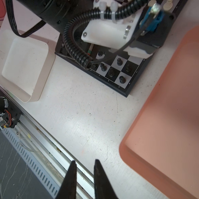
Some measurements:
The side-to-side move that centers the gripper on the pink tray at 191,105 is eight inches to the right.
The pink tray at 191,105 appears at a camera distance of nine inches.
